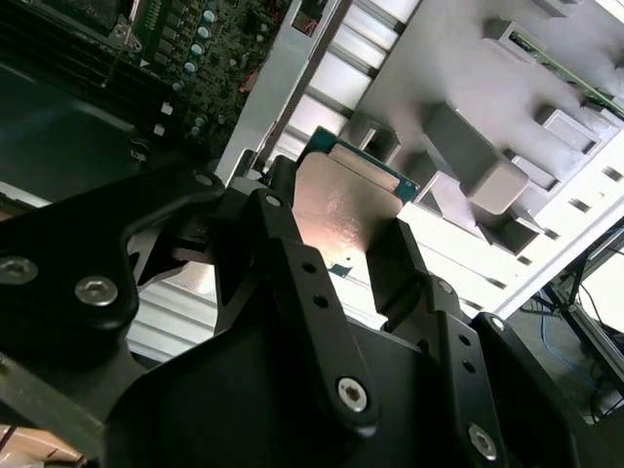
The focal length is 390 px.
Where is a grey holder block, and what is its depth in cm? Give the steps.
Location: (492, 182)
Endpoints: (456, 175), (487, 141)
Size in pixels = sqrt((487 - 456)**2 + (175 - 141)**2) = 46 px
Real size ~ 2.8 cm
Distance = focal length * real size / size in pixels = 390 * 2.8 / 46 = 23.7 cm
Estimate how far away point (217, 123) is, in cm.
33.5
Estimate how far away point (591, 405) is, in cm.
187.3
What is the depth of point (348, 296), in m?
0.463
